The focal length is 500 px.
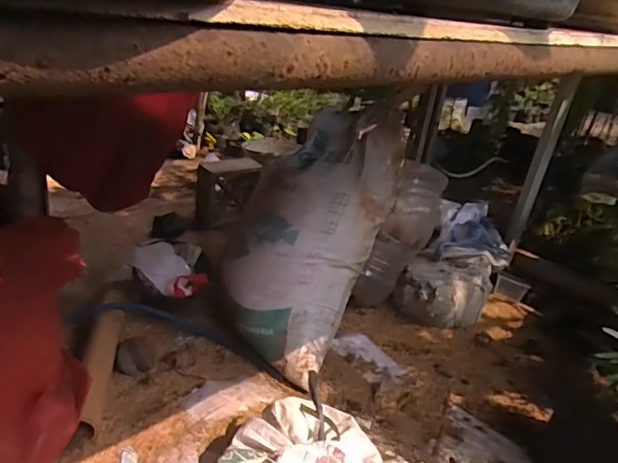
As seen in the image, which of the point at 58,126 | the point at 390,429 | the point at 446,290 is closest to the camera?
the point at 58,126

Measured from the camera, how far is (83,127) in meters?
1.078

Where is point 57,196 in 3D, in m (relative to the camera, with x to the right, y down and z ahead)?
(-0.984, -0.136, 1.895)

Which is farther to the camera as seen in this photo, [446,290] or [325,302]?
[446,290]

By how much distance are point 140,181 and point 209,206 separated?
0.559 meters

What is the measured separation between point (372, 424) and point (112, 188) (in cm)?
83.0

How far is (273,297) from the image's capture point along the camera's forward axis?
125.0 centimetres

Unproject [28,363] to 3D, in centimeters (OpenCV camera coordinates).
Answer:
(-48.9, 23.1, 84.0)

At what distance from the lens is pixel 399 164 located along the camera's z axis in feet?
4.428

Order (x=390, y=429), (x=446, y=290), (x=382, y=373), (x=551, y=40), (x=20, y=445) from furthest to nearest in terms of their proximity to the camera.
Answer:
(x=446, y=290)
(x=382, y=373)
(x=390, y=429)
(x=20, y=445)
(x=551, y=40)

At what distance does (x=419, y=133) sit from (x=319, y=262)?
991mm

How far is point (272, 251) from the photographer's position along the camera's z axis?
1248 mm

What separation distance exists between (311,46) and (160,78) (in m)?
0.073

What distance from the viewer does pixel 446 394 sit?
1281mm

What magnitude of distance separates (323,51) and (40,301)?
84.1 centimetres

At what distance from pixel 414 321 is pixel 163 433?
826 mm

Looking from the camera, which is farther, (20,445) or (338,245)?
(338,245)

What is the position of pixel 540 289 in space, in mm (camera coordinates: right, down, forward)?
(751, 189, 1704)

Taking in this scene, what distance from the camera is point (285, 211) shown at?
1242 mm

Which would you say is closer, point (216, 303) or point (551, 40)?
point (551, 40)

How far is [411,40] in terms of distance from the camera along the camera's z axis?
0.870ft

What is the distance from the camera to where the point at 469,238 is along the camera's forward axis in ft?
6.009

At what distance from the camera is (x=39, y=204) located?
1083 millimetres
